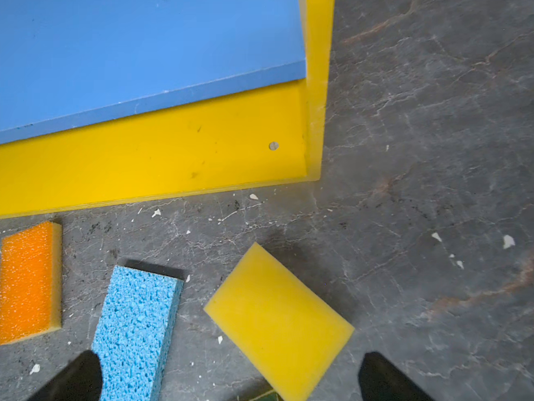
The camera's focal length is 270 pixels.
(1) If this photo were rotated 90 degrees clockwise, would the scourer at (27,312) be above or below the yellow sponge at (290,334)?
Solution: above
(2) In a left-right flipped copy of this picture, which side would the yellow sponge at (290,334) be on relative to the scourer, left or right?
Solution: left
